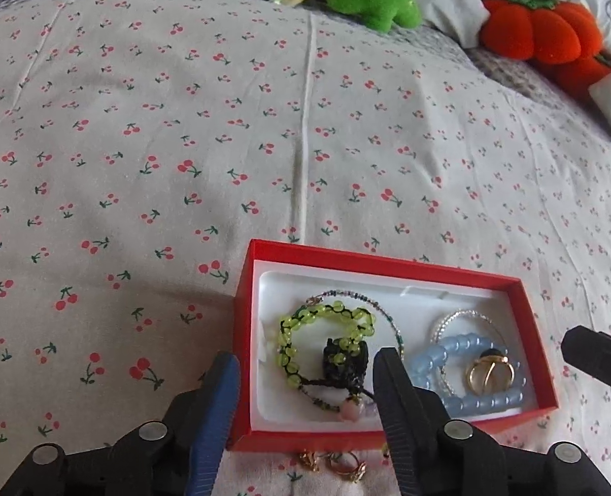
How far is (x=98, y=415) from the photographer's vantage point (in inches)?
6.04

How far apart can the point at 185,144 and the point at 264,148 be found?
0.064 metres

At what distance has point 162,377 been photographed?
0.577 feet

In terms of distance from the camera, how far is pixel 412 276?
209 mm

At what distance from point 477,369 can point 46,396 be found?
23.7cm

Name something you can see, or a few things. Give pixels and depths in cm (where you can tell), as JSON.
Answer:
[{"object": "bed", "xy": [158, 169], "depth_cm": 25.6}, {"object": "gold ring", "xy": [487, 375]}]

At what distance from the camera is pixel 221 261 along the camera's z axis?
9.01 inches

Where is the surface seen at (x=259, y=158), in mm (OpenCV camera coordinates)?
(-36, -71, 288)

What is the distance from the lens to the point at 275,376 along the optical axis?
0.529 ft

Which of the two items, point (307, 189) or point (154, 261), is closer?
point (154, 261)

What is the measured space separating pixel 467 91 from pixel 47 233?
46.7 centimetres

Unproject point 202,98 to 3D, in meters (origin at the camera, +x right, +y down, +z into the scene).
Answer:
(-0.095, -0.138, 0.316)

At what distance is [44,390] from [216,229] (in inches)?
5.82

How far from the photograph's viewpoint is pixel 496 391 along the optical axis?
0.595ft

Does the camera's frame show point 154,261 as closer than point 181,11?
Yes

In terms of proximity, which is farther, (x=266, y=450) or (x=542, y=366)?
(x=542, y=366)

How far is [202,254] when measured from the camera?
0.227m

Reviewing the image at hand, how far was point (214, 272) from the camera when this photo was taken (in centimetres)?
22.3
